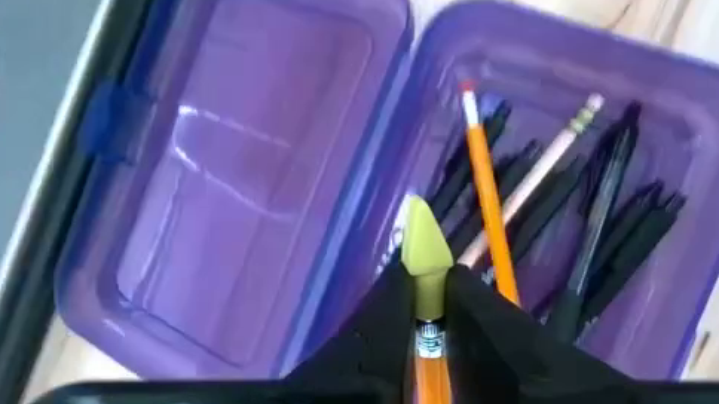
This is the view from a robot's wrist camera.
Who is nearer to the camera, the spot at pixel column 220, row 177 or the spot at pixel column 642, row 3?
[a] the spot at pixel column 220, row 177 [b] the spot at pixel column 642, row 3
b
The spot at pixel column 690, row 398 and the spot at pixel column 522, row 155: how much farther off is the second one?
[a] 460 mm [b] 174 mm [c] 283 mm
b
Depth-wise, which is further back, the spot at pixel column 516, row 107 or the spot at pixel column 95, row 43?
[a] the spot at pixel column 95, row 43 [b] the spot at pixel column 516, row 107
a
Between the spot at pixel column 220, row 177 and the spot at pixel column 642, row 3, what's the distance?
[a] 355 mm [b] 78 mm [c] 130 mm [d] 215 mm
d
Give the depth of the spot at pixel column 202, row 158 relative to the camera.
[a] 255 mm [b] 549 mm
a
